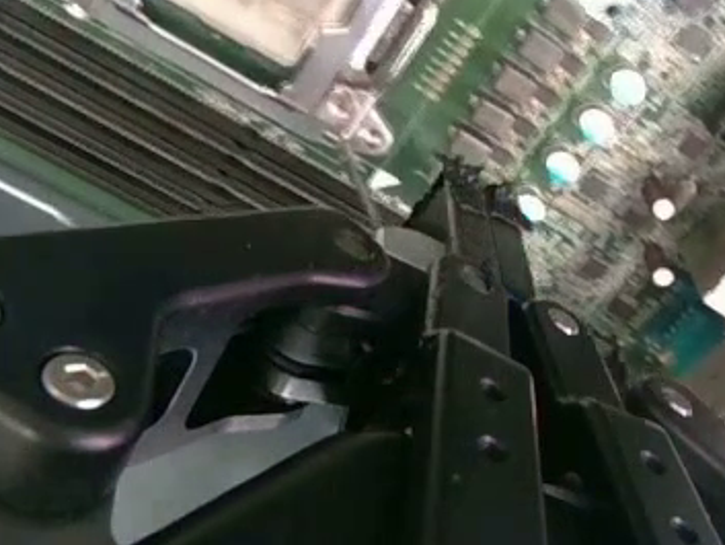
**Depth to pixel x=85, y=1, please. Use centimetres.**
Roughly 20.2 cm from the viewpoint.

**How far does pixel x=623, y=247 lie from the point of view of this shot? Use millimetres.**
I'd estimate 230 mm.

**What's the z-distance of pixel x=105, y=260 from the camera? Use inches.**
The camera is 3.4 in from pixel x=105, y=260.

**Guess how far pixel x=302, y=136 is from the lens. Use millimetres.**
Depth: 220 mm.

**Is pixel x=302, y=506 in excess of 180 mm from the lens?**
nope

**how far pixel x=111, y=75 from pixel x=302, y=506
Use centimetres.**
Straight line: 16.7 cm.

